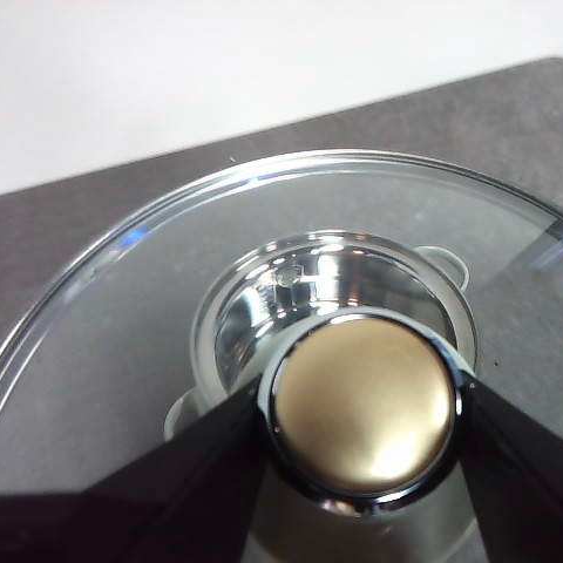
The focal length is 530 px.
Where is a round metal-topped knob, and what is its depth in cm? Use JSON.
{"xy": [365, 392], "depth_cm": 10.2}
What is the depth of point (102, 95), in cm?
68.1
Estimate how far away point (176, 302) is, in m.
0.615
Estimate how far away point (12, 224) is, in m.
0.680
